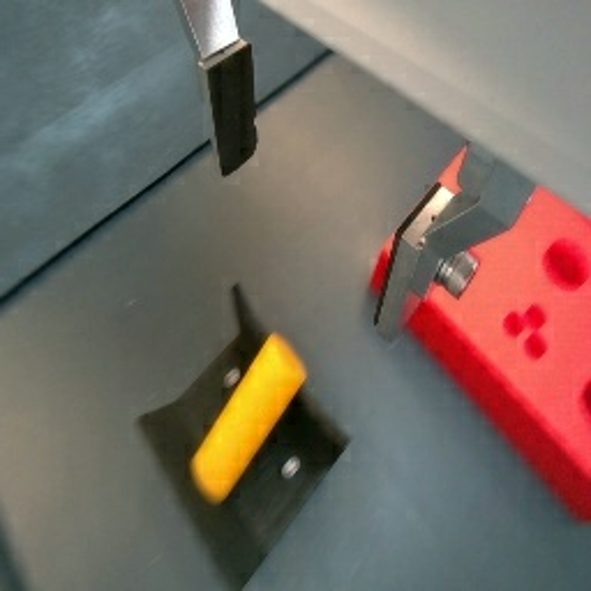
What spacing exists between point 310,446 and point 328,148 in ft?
0.839

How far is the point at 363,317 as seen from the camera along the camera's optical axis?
349 mm

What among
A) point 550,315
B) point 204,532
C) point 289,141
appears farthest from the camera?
point 289,141

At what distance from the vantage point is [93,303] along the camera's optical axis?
1.132 feet

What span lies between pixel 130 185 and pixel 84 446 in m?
0.198

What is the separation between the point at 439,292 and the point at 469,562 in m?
0.162

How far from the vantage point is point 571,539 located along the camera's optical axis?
0.289 metres

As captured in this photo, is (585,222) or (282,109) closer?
(585,222)

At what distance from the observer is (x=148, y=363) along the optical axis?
32.7cm

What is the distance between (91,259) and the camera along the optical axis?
1.184 feet

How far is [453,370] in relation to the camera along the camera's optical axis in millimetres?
325

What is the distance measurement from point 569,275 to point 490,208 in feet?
1.071

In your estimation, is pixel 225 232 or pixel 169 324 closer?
pixel 169 324

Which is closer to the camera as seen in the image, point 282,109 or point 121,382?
point 121,382

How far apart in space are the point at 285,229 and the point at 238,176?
74 mm

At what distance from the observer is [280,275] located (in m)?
0.362

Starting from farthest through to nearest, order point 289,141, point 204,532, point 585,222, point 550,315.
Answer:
point 289,141 > point 585,222 > point 550,315 > point 204,532

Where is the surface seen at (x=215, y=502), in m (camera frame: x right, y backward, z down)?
(-0.055, -0.272, 0.118)

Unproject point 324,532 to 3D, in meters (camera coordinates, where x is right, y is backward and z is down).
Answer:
(0.028, -0.285, 0.141)

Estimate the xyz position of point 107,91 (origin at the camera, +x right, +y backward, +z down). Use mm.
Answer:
(-182, -358, -154)

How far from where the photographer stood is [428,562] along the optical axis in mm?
280

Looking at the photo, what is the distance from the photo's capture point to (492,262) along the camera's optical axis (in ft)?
1.037

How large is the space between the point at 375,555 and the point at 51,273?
0.355 metres
